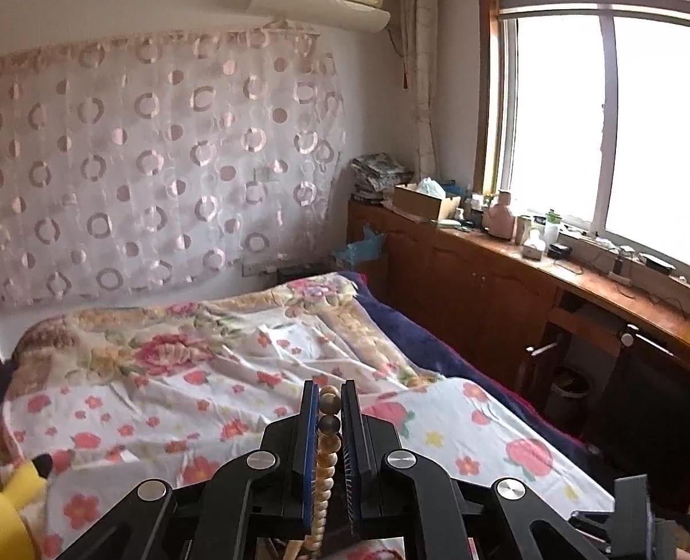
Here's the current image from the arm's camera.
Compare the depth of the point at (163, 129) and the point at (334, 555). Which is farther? The point at (163, 129)
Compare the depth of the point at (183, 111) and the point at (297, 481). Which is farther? The point at (183, 111)
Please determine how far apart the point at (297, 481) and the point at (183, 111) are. Around 2.02 m
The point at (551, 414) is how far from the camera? Around 1.33 m
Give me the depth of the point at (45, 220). Around 1.37 m
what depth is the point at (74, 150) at Around 1.35 m
